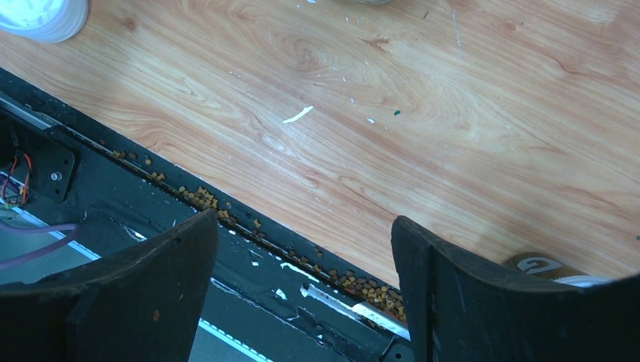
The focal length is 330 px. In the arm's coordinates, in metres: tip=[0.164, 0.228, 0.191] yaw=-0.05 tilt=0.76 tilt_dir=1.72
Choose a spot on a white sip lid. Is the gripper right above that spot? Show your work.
White sip lid: at (45, 20)
Where the gripper would land: (346, 173)
Gap right in the picture ≈ -0.290 m
Gap up in the picture ≈ 0.154 m
Picture right, in the arm's axes = (cos(yaw), sin(yaw)) = (cos(-0.05), sin(-0.05)) = (0.999, -0.050)
Picture up, in the arm's axes = (-sin(yaw), cos(yaw)) = (0.050, 0.999)
Move = gap right × picture right + gap up × picture up = -0.290 × (0.999, -0.050) + 0.154 × (0.050, 0.999) = (-0.282, 0.168) m
Target = tip + move = (0.164, 0.228) + (-0.282, 0.168) = (-0.118, 0.396) m
Distance to move = √((-0.282)² + 0.168²) = 0.328 m
Lined up (within 0.02 m)? 0.328 ≥ 0.02, so no
